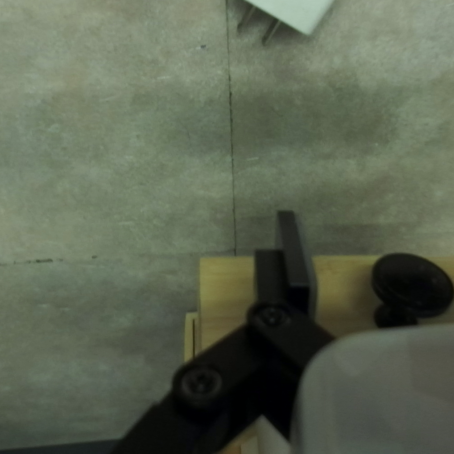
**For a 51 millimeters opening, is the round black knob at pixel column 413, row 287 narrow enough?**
yes

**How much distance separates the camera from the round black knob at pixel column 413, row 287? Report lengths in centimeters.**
17.4 centimeters

